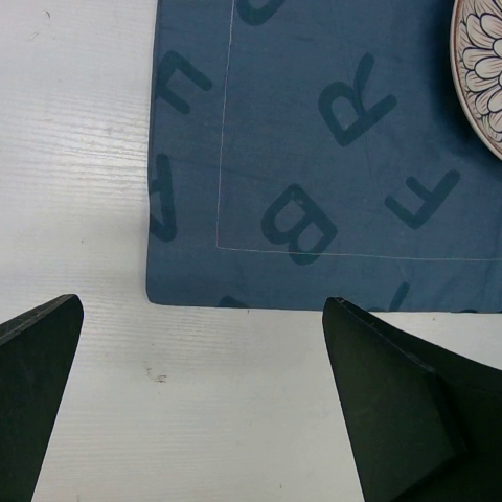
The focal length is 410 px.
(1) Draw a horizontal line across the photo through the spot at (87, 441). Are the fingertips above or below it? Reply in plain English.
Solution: In the photo, the fingertips are above the spot at (87, 441).
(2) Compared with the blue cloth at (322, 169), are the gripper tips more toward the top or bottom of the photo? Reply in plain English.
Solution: The gripper tips are nearer the bottom of the photo than the blue cloth at (322, 169).
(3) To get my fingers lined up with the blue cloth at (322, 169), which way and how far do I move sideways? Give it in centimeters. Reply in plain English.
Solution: The lateral move that lines the hand up with the blue cloth at (322, 169) is 8 cm right.
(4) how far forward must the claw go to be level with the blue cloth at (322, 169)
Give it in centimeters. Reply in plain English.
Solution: In the gripper's forward direction, the gap from the tips to the blue cloth at (322, 169) measures 17 cm.
